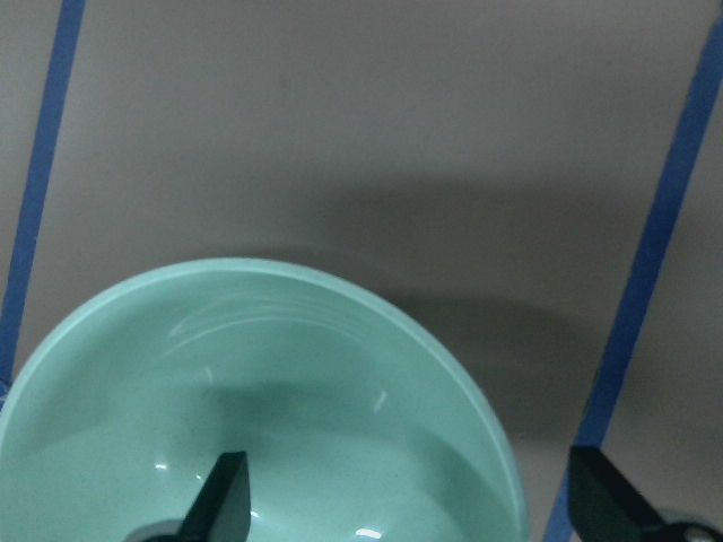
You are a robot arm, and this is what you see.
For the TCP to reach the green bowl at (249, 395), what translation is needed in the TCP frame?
Looks like 5.5cm left, 0.9cm up and 3.3cm forward.
